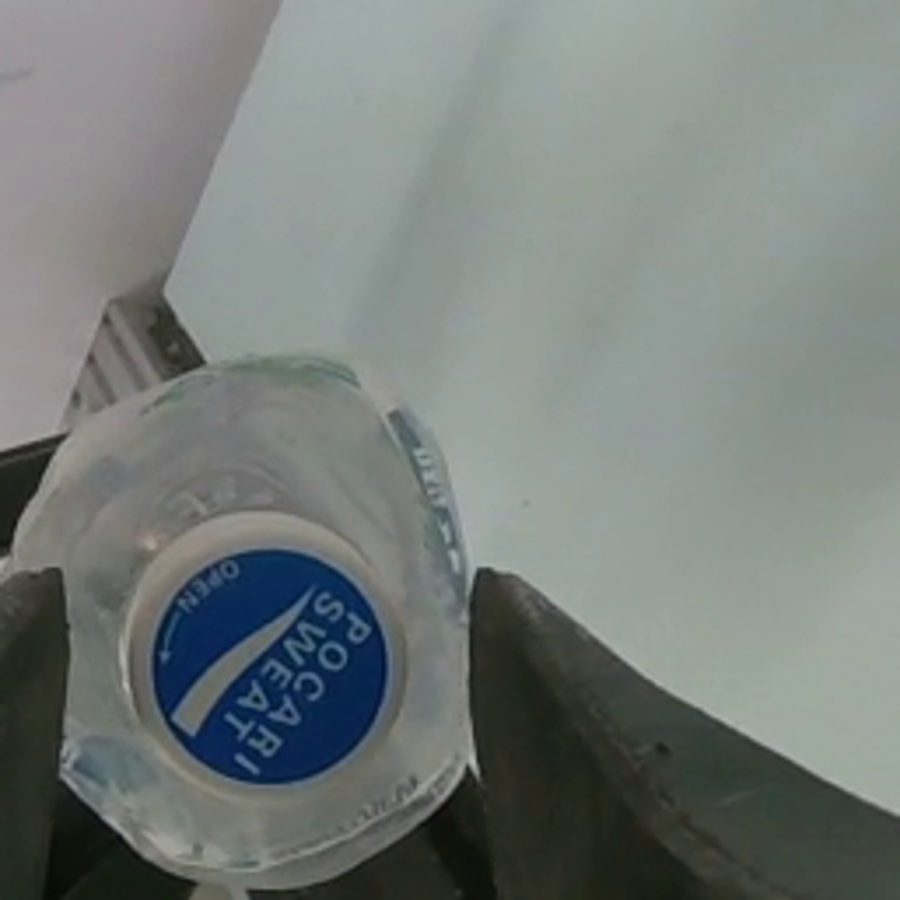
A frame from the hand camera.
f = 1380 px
Width of the blue-white label near (267, 656) please.
=> 25 millimetres
How far away from the viewer does the blue-white label near (267, 656) sit?
=> 143 millimetres
